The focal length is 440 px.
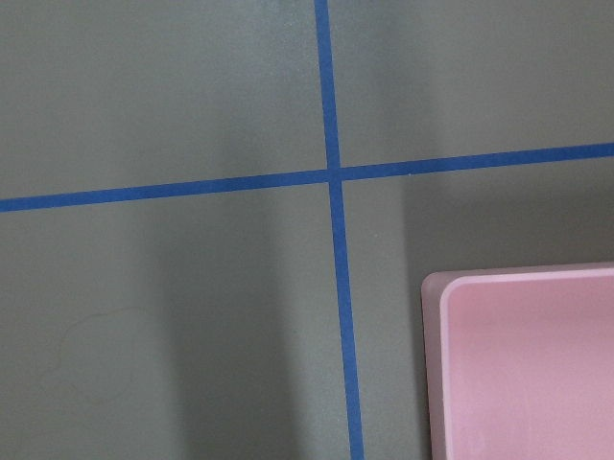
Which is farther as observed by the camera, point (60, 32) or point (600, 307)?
point (60, 32)

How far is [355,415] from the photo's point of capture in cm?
34.1

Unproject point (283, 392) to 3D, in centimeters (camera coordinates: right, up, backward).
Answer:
(-1.9, -12.7, -34.4)

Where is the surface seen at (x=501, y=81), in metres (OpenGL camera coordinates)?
(0.144, 0.109, -0.330)

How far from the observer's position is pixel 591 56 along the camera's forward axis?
0.326 m

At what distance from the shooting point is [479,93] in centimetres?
33.1

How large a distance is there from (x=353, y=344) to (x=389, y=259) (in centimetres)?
7.1

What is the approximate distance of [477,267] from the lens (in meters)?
0.333

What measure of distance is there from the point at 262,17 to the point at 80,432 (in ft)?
1.169

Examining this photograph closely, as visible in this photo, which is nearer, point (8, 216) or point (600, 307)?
point (600, 307)

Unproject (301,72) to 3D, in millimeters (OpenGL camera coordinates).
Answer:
(-5, 119, -338)

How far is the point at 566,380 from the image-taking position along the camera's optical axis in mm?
328

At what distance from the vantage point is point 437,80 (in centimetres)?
33.2

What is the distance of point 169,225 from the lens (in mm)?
345

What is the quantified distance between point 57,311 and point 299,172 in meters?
0.222

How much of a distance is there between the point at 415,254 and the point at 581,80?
0.177m

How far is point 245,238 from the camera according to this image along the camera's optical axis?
343 mm

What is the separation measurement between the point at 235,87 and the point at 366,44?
0.344ft

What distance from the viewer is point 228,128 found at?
0.341m

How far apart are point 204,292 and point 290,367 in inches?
3.46
